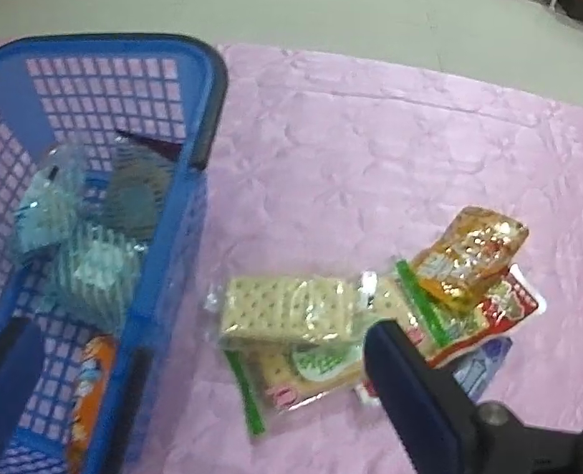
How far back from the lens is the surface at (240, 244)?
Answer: Looks like 0.30 m.
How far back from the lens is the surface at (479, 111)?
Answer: Looks like 0.37 m.
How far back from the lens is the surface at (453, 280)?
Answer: Looks like 0.28 m.
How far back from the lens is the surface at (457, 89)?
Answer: Looks like 0.38 m.
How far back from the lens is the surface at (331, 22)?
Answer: Looks like 1.09 m.
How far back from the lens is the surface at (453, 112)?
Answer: Looks like 0.37 m.
